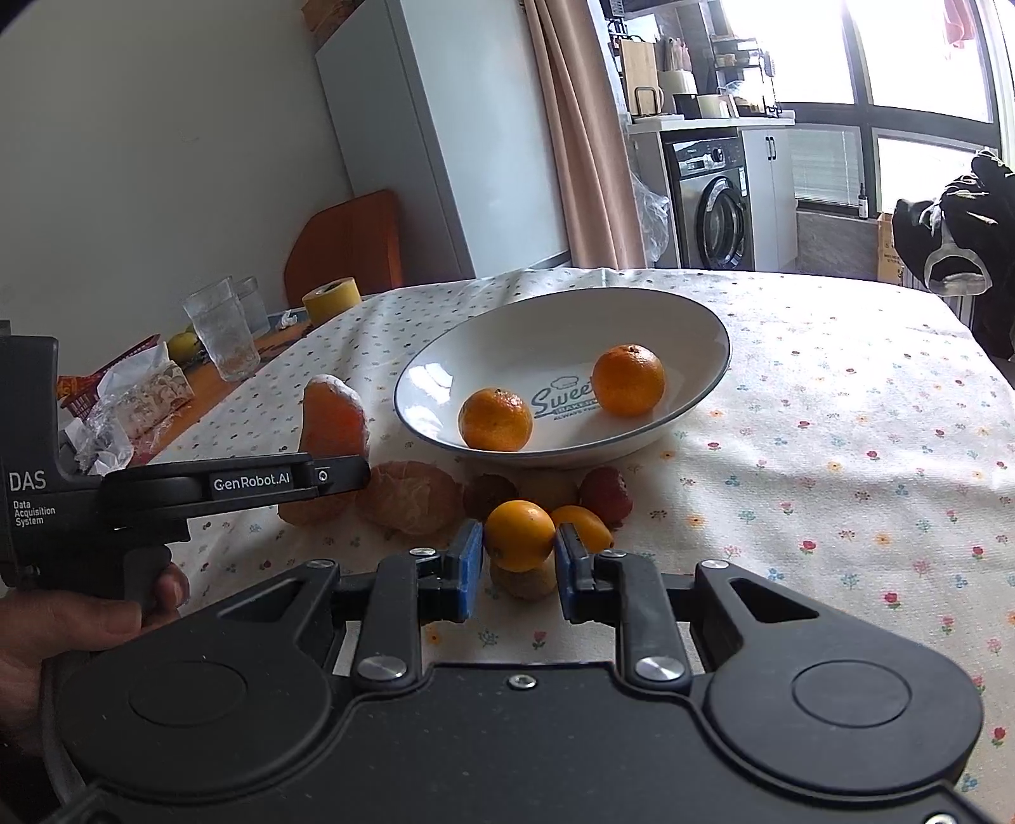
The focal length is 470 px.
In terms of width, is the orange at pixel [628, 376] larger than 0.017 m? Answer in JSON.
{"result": true}
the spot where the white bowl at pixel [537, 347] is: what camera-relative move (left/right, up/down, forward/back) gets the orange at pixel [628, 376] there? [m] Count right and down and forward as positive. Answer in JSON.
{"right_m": -0.046, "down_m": -0.031, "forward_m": 0.104}
